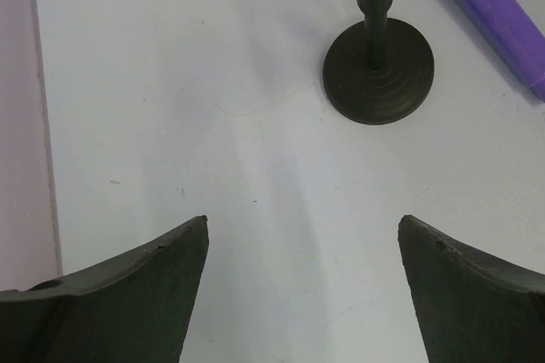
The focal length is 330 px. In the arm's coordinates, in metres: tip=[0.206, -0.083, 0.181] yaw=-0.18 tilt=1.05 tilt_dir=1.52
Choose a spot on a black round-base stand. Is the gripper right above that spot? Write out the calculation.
Black round-base stand: pixel (378, 60)
Spot straight below the gripper: (344, 230)
Error right in the picture ≈ 0.040 m
Error up in the picture ≈ 0.152 m
Picture right, in the arm's axes = (cos(yaw), sin(yaw)) = (cos(-0.18), sin(-0.18)) = (0.984, -0.179)
Picture up, in the arm's axes = (-sin(yaw), cos(yaw)) = (0.179, 0.984)
Move = error right × picture right + error up × picture up = 0.040 × (0.984, -0.179) + 0.152 × (0.179, 0.984) = (0.067, 0.142) m
New position = tip + move = (0.206, -0.083) + (0.067, 0.142) = (0.273, 0.059) m
Distance to move = √(0.067² + 0.142²) = 0.157 m
Lined up (within 0.02 m)? 0.157 ≥ 0.02, so no
